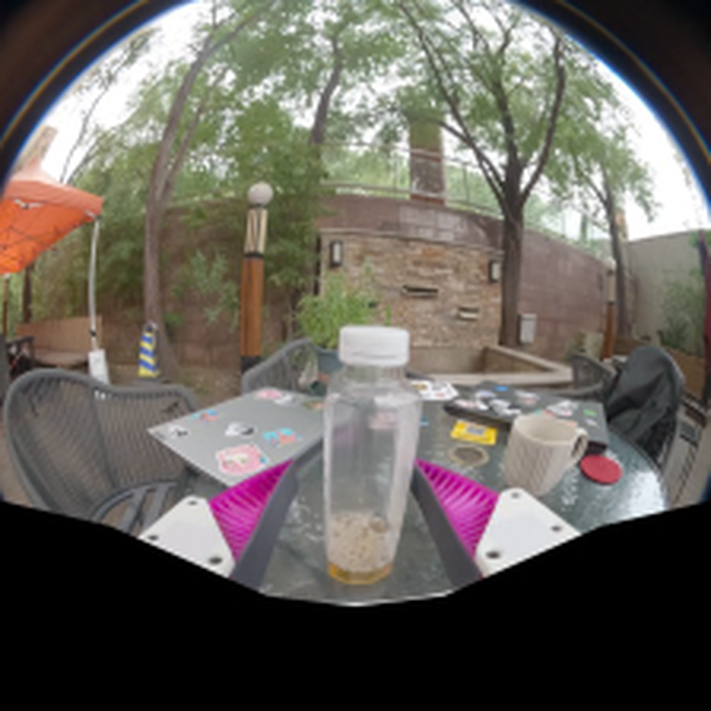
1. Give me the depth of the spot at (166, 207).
2.25 m
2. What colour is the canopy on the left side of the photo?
Orange
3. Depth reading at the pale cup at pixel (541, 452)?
0.24 m
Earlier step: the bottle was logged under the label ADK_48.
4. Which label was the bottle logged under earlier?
ADK_48
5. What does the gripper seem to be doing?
It seems to be grasping or about to grasp a clear bottle.
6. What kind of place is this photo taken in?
An outdoor patio
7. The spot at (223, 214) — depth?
2.39 m
